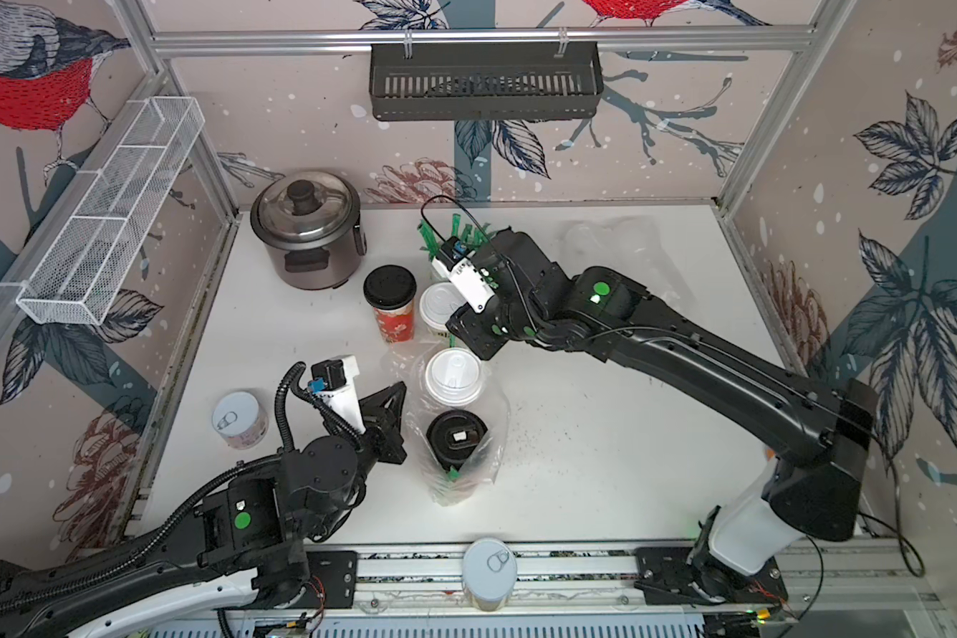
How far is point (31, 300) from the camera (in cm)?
65.1
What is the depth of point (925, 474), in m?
0.732
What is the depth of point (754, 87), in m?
1.049
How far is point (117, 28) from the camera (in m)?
0.899
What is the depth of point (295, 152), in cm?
117.2
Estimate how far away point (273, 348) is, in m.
1.014
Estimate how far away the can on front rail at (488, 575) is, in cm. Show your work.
Edges: (460, 575), (516, 575)
Physical span ~ 7.7 cm
Span in pixels = 516 - 460 = 56 px
Focal length ~ 520 px
Distance from the camera = focal length * physical span / span in pixels = 520 * 7.7 / 56 = 71.5 cm
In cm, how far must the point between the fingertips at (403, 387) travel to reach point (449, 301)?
18.5
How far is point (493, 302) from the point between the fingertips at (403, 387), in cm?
19.2
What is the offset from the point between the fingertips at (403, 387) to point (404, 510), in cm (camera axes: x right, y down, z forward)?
-0.9, 22.3, 10.9
